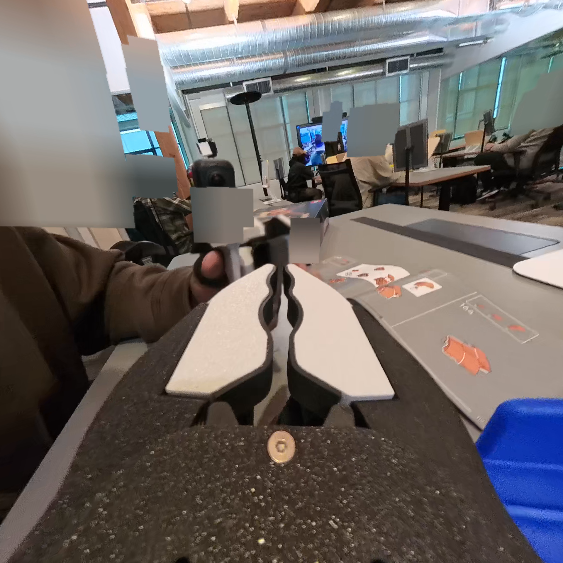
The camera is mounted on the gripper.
camera range to pixel (x=360, y=303) - 25 centimeters.
sensor-to-pixel (x=358, y=250) distance - 50 centimeters.
depth to pixel (x=513, y=200) - 331 centimeters.
sensor-to-pixel (x=488, y=150) distance - 309 centimeters.
estimated depth of pixel (x=549, y=392) - 17 centimeters.
farther item, pixel (x=469, y=36) vs pixel (x=403, y=272) - Pixel (x=469, y=36).
pixel (x=360, y=303)–pixel (x=488, y=150) distance - 424 centimeters.
